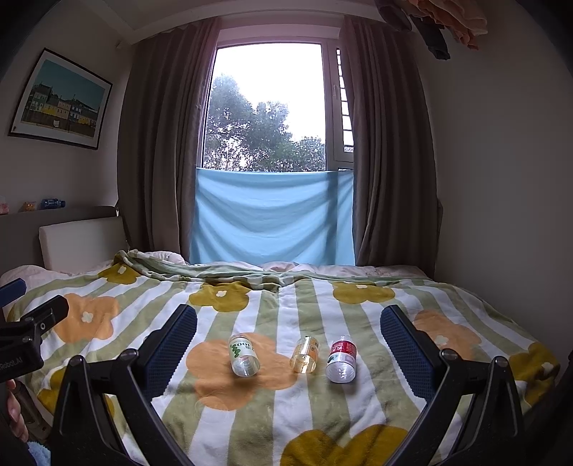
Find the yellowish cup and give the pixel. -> (304, 356)
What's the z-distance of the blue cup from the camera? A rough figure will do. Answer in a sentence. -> I don't see a blue cup.
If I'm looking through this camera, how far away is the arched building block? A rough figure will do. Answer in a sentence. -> I can't see the arched building block here.
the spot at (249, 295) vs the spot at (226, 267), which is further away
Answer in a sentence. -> That would be the spot at (226, 267).
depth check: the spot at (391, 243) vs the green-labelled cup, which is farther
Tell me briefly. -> The spot at (391, 243), by depth.
